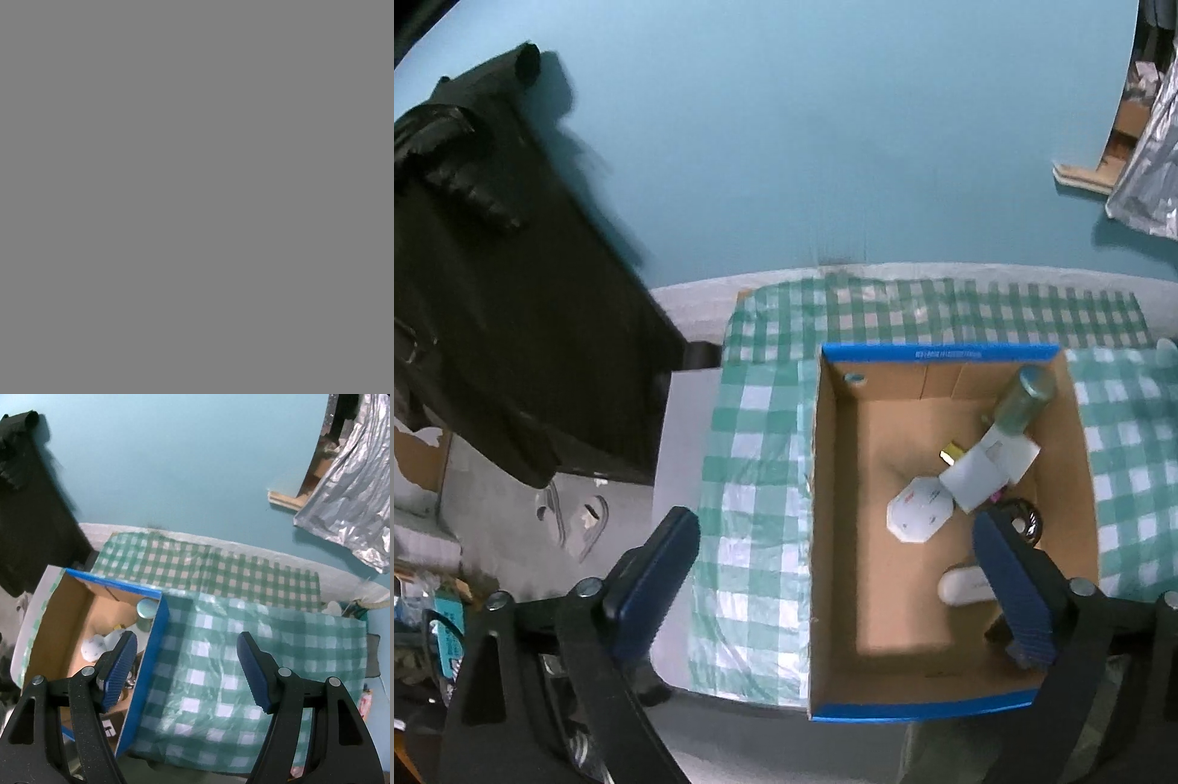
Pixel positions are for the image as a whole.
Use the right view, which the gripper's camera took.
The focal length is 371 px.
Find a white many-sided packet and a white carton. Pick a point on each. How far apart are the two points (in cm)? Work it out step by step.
White many-sided packet: pixel (919, 510), depth ~ 33.1 cm
White carton: pixel (982, 477), depth ~ 31.6 cm
Offset across the image ~ 6.5 cm
Depth offset = 33.1 - 31.6 = 1.5 cm
Total distance = sqrt(offset across the image**2 + depth offset**2) = sqrt(6.5**2 + 1.5**2) = 6.7 cm
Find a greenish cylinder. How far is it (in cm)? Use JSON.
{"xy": [1027, 397], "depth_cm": 29.6}
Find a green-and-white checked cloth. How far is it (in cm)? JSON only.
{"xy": [753, 483], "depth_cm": 38.1}
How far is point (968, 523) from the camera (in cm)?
33.9
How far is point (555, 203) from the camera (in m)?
0.493
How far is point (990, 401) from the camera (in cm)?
38.6
